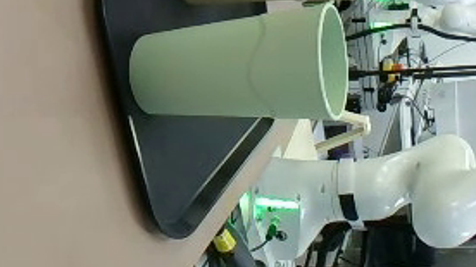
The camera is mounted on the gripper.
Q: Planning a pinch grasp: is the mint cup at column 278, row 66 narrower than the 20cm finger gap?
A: yes
